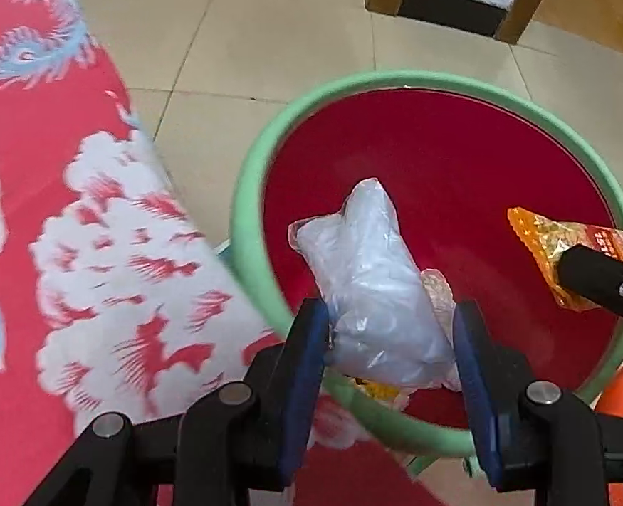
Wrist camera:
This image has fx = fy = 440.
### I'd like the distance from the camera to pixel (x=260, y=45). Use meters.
1.06 meters from the camera.

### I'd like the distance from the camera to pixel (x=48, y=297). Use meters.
0.16 meters from the camera.

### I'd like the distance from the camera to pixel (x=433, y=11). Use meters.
1.19 meters from the camera.

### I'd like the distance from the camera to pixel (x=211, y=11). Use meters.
1.11 meters from the camera.

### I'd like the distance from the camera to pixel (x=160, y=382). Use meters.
0.15 meters from the camera.

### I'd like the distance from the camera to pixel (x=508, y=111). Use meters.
0.28 meters from the camera.

